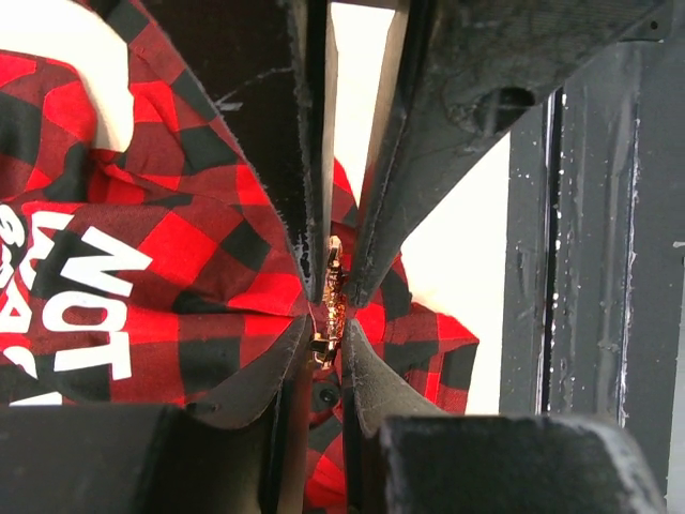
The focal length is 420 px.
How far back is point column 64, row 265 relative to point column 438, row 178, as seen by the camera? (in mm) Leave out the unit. 148
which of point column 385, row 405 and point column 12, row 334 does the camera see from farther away point column 12, row 334
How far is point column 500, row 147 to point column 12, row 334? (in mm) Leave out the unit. 338
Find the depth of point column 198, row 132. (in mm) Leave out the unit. 289
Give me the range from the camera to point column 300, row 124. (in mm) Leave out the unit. 63
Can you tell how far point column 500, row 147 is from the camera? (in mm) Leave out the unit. 323
